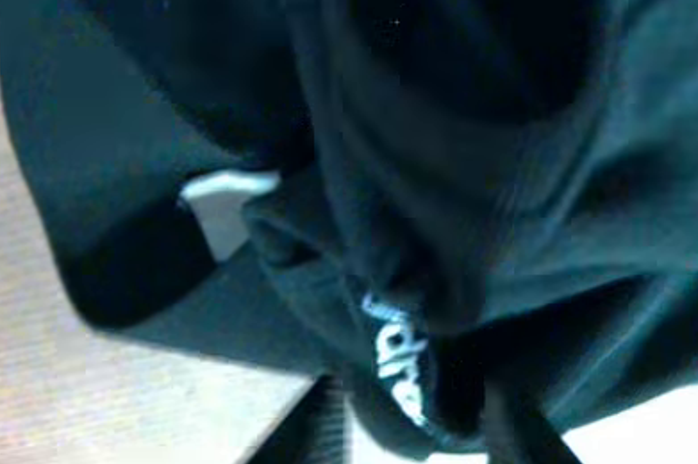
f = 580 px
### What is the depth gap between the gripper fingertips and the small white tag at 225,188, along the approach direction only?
About 67 mm along the axis.

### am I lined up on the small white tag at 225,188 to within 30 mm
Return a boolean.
false

